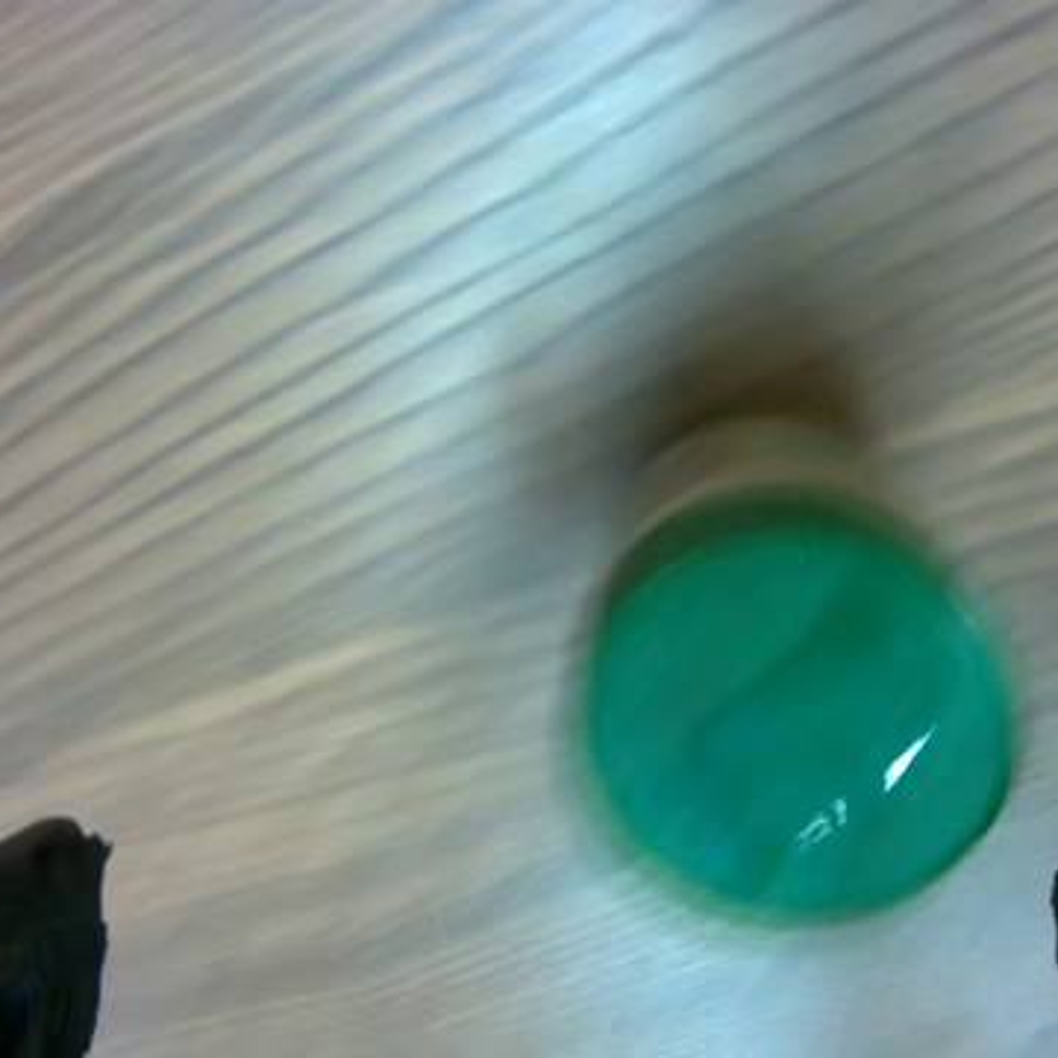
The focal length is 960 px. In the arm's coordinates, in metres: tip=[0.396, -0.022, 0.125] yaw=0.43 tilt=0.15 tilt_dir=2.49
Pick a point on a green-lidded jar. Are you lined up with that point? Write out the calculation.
Green-lidded jar: at (797, 689)
Where the gripper would land: (627, 656)
Error right in the image ≈ 0.025 m
Error up in the image ≈ -0.005 m
Image right, in the arm's axes = (cos(yaw), sin(yaw)) = (cos(0.43), sin(0.43)) = (0.909, 0.417)
Image up, in the arm's axes = (-sin(yaw), cos(yaw)) = (-0.417, 0.909)
Move = error right * image right + error up * image up = 0.025 * (0.909, 0.417) + (-0.005) * (-0.417, 0.909) = (0.025, 0.006) m
Target = tip + move = (0.396, -0.022) + (0.025, 0.006) = (0.421, -0.016) m
Distance to move = sqrt(0.025^2 + 0.006^2) = 0.026 m
Lined up (within 0.02 m)? 0.026 >= 0.02, so no
